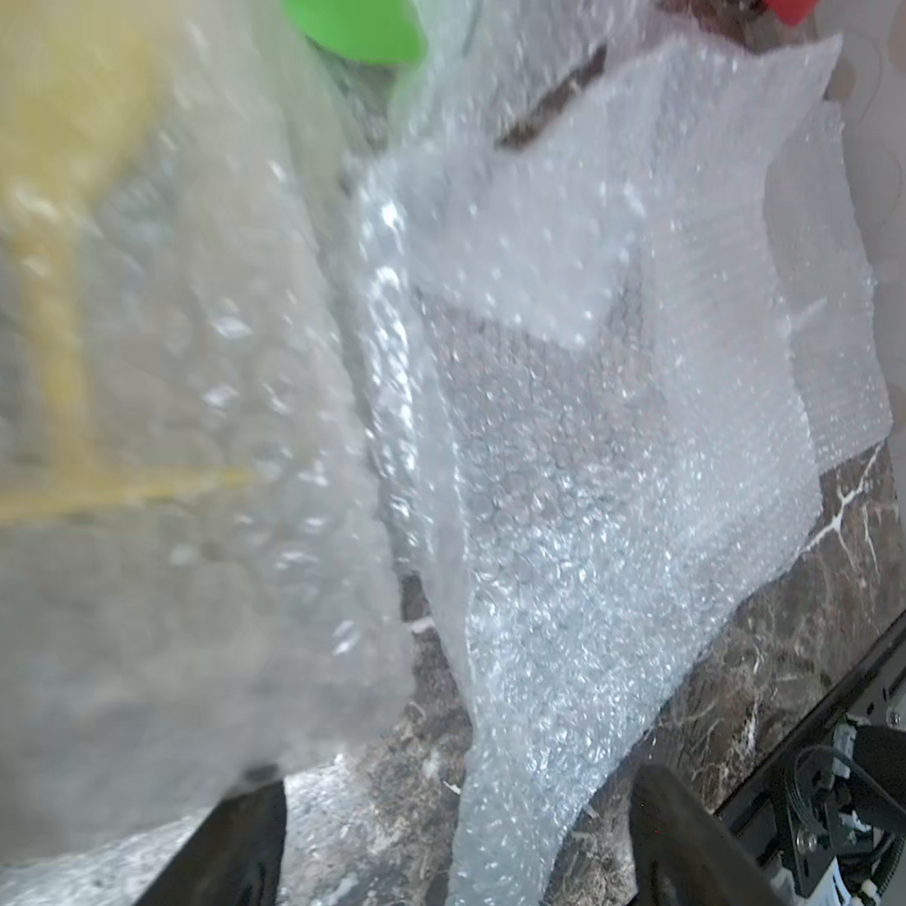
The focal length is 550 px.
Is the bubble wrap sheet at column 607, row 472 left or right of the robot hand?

That's right.

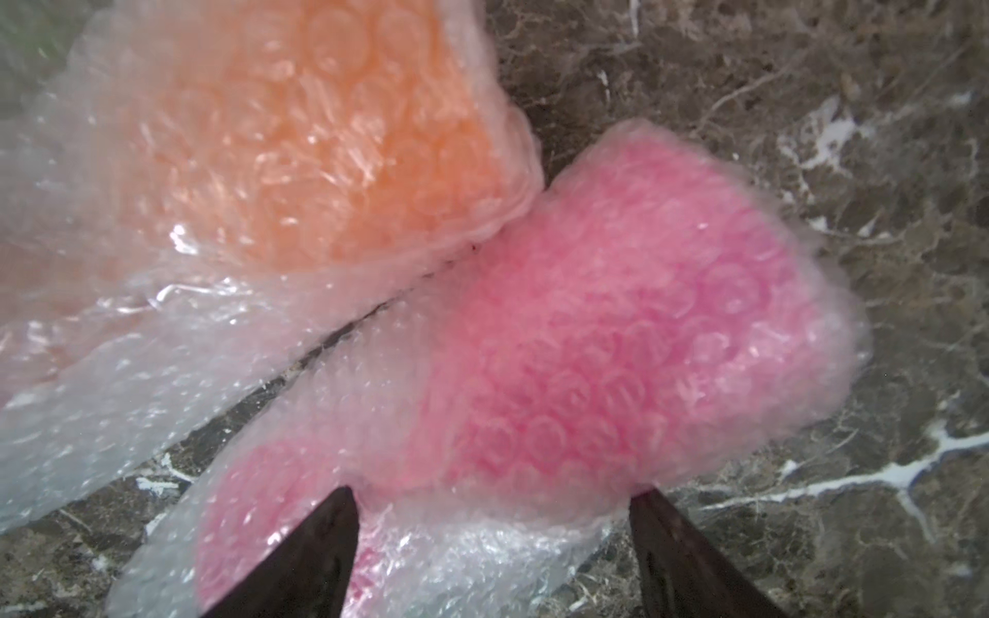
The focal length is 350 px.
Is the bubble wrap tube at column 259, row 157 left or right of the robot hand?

That's left.

